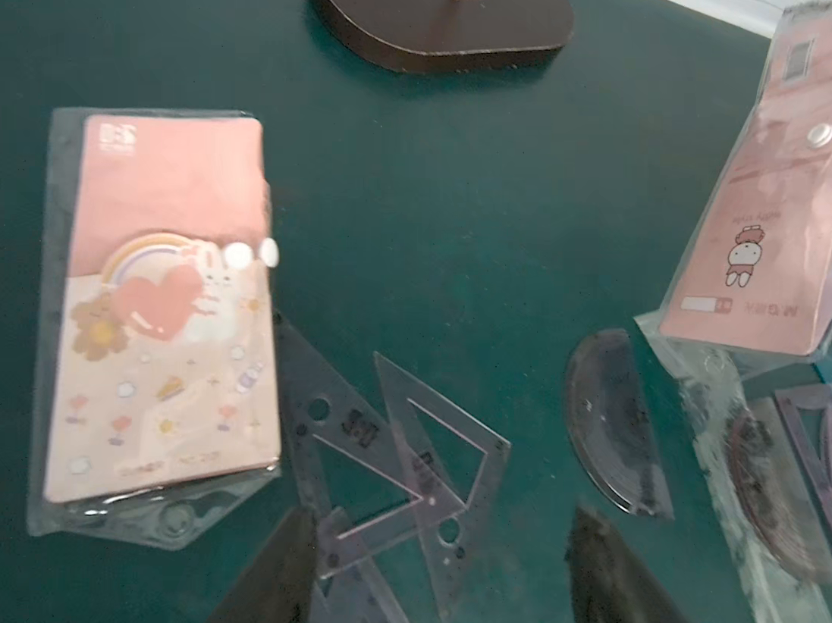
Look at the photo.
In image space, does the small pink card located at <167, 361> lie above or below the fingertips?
above
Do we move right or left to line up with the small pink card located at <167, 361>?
left
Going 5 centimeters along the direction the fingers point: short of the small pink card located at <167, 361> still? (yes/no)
yes
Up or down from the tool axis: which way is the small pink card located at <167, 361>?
down
